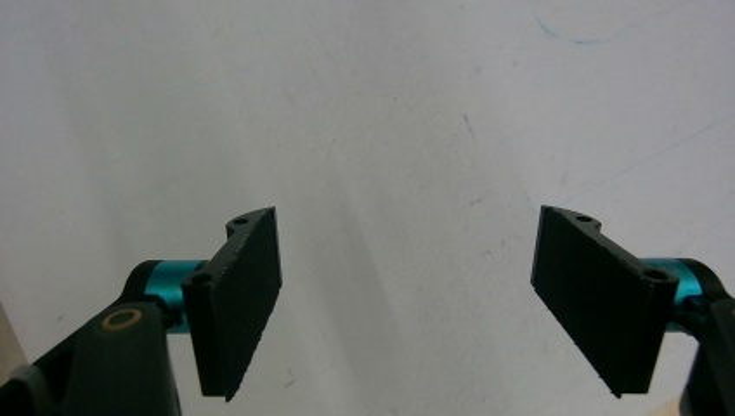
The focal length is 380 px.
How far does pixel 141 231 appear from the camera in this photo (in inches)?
6.97

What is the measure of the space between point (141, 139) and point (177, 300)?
139 mm

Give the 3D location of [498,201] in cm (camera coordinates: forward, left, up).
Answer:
(19.9, -6.9, 0.3)

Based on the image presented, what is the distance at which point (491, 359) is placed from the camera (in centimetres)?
19.3

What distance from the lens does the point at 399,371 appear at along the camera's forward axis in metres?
0.187

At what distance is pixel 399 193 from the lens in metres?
0.193

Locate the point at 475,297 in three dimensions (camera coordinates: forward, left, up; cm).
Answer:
(19.4, -5.6, -4.6)

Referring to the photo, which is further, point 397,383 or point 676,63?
point 676,63

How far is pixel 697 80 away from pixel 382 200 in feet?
0.650

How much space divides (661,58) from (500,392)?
0.685 ft

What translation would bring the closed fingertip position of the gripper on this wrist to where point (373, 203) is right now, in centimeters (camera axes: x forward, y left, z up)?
(7.9, 0.5, 0.9)

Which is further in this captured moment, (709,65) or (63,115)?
(709,65)

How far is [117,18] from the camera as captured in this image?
0.183 meters

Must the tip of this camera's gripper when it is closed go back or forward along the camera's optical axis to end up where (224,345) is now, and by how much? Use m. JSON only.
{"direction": "back", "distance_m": 0.043}

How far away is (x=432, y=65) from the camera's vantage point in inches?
7.86

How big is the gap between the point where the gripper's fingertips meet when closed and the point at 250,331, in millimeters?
50

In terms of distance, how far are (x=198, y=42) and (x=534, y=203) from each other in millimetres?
192

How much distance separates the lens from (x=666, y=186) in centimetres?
21.1

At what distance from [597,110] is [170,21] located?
0.230 meters

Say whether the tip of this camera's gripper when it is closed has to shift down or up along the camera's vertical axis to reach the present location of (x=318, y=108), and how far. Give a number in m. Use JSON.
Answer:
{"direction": "up", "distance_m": 0.057}

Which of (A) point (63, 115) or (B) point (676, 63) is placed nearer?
(A) point (63, 115)

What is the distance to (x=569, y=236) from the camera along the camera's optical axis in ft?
0.292

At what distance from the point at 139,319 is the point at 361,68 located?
0.165 meters

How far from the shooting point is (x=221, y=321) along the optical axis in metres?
0.068

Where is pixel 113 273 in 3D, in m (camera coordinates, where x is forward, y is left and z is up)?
(0.174, 0.118, -0.031)
